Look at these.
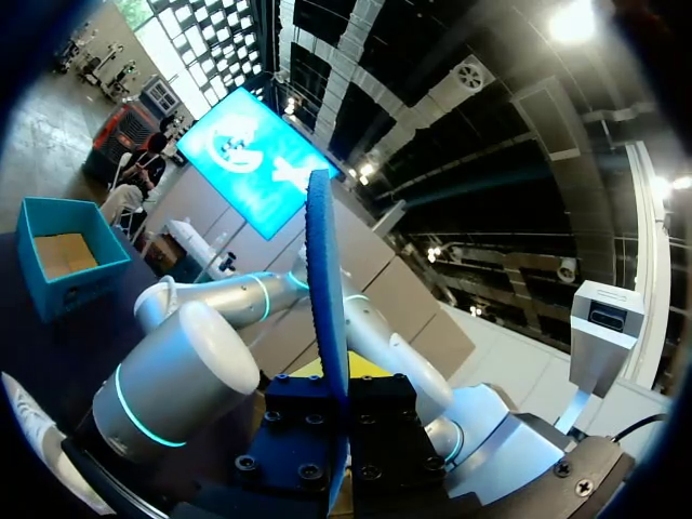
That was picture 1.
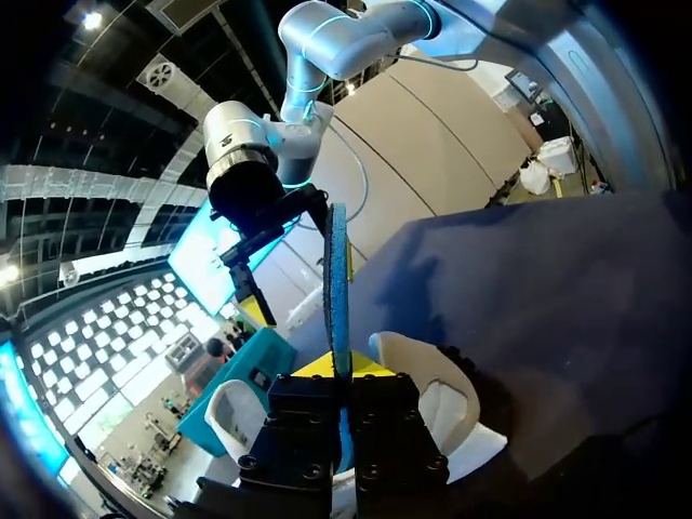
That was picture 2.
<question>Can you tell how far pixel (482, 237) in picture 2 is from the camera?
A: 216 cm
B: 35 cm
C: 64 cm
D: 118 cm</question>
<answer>B: 35 cm</answer>
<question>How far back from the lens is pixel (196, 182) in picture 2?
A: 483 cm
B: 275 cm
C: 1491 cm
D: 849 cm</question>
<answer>A: 483 cm</answer>
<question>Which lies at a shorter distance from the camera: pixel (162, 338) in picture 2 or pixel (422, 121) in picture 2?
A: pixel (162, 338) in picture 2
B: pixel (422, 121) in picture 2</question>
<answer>B: pixel (422, 121) in picture 2</answer>
